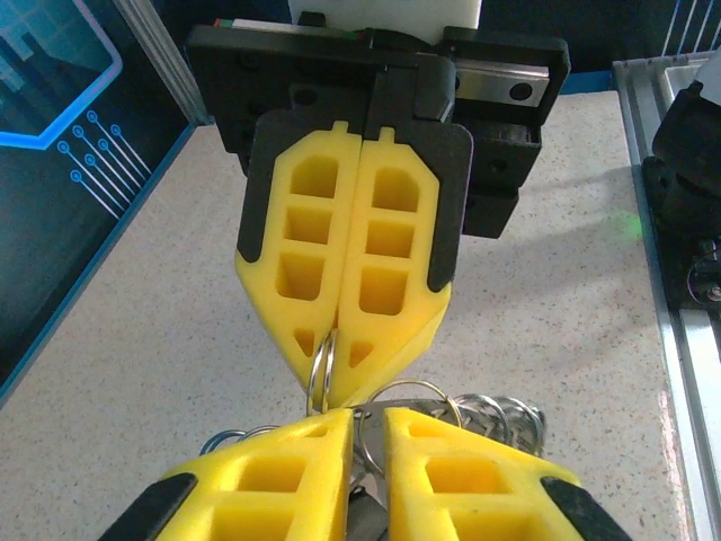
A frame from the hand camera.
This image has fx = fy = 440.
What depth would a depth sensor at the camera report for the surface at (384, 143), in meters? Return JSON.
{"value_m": 0.103}

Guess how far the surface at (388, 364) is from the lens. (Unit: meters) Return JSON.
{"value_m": 0.098}

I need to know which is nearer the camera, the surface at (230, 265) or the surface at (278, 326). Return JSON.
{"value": "surface at (278, 326)"}

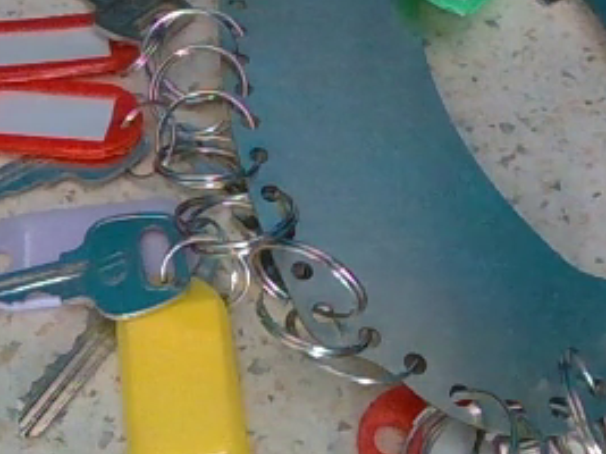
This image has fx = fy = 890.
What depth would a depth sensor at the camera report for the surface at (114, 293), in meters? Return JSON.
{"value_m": 0.177}

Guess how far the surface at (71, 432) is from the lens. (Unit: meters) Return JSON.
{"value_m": 0.168}

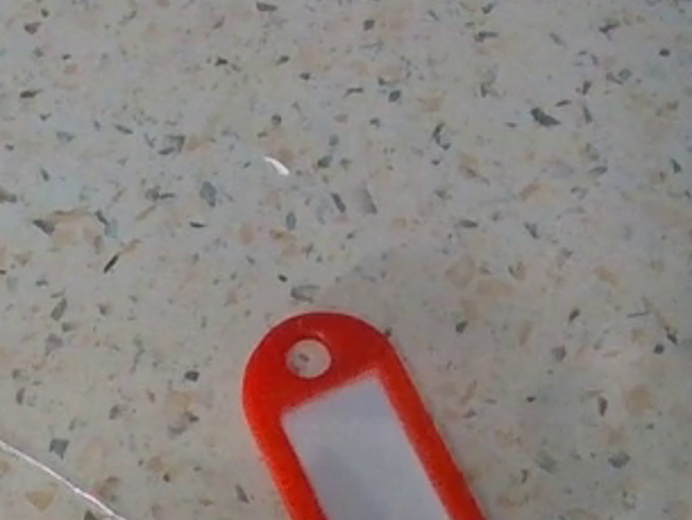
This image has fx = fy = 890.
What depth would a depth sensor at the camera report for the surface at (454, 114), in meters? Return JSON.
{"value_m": 0.139}

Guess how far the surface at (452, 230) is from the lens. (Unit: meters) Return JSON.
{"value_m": 0.130}

